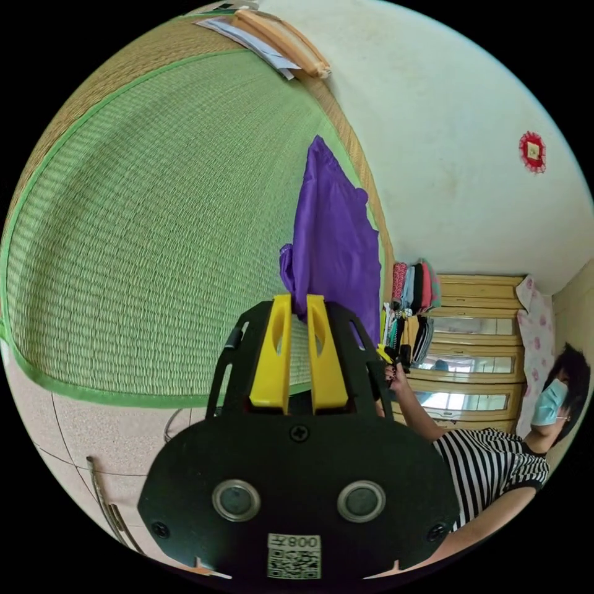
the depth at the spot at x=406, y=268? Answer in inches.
It's roughly 61.3 inches from the lens.
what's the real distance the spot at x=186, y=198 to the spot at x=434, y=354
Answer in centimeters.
roughly 220.5 centimeters
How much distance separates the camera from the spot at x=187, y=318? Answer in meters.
0.158 meters from the camera.
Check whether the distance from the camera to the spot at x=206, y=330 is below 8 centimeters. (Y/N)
N.
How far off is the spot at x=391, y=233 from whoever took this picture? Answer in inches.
The camera is 53.5 inches from the spot at x=391, y=233.
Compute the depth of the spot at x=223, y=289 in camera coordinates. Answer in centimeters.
Close to 19.4 centimeters.
